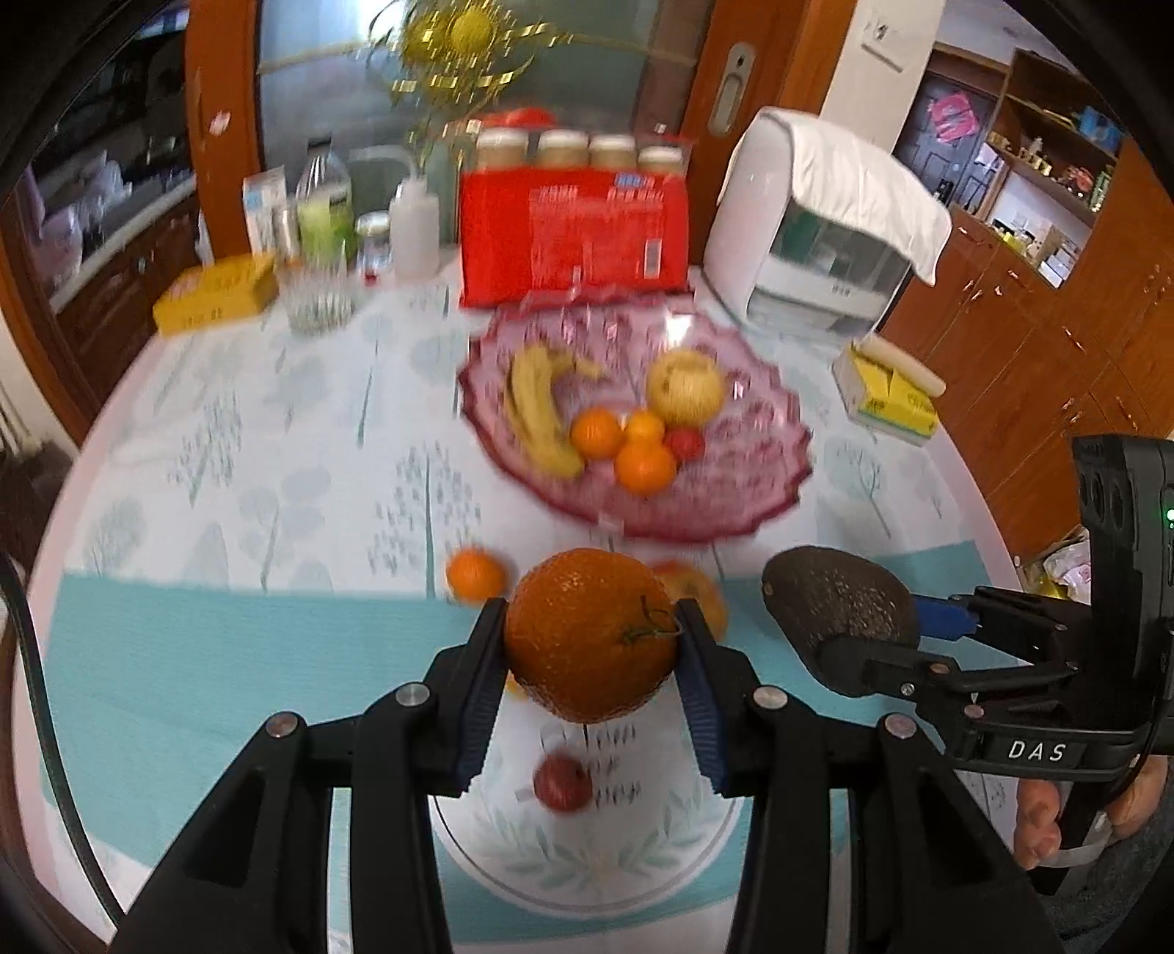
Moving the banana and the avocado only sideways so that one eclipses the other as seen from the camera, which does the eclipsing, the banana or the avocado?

The avocado

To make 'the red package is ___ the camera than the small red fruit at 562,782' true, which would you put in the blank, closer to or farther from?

Farther from

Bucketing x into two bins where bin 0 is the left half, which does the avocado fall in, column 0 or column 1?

Column 1

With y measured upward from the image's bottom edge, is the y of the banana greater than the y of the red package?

No

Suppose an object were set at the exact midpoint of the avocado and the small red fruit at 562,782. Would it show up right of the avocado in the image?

No

